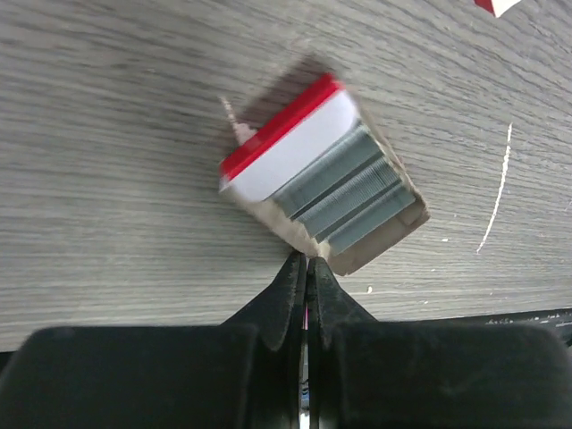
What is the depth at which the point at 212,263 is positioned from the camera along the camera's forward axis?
138 mm

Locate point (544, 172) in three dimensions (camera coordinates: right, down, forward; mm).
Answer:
(114, -19, 163)

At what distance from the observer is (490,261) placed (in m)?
0.21

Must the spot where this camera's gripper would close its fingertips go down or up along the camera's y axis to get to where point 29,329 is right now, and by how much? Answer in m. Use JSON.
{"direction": "down", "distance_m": 0.020}

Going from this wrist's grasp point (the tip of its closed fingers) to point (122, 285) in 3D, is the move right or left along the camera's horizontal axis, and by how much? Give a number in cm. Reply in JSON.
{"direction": "left", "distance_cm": 6.1}

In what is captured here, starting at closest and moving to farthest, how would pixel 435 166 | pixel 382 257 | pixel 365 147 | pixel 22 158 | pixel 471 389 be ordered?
pixel 471 389, pixel 22 158, pixel 365 147, pixel 435 166, pixel 382 257

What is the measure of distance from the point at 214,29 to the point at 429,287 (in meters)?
0.17

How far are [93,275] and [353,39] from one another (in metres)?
0.10

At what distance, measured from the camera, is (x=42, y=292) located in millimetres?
124

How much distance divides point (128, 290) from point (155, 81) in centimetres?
7.6

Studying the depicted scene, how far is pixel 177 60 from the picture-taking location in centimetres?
8.8

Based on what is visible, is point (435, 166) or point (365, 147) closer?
point (365, 147)

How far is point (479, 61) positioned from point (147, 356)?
0.12 meters

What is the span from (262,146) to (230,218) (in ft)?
0.10

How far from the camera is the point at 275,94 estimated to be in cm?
10.1

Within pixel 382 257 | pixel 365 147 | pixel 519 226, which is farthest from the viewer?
pixel 519 226

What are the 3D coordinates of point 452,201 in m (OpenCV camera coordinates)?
(0.070, -0.005, 0.157)

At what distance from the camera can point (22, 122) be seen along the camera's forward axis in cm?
8.8

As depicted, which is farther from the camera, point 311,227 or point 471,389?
point 311,227

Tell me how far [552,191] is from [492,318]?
0.13 metres

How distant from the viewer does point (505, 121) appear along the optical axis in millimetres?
133

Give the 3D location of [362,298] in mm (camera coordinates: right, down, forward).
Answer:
(38, 42, 190)

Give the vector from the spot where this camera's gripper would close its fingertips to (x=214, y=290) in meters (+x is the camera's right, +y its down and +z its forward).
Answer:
(-0.034, 0.010, 0.000)

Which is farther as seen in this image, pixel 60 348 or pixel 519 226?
pixel 519 226

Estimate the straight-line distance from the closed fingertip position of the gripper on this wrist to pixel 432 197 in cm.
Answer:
5.8

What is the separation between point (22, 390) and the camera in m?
0.03

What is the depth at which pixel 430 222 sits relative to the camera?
16.2cm
